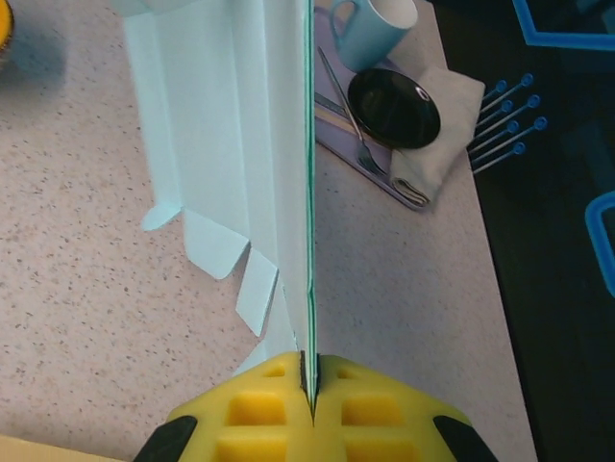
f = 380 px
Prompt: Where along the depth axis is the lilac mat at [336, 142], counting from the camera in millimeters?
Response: 517 millimetres

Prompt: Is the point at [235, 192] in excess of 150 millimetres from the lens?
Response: yes

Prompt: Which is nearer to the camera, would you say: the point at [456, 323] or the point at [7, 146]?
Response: the point at [7, 146]

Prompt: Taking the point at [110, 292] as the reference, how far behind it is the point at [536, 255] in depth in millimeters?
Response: 173 millimetres

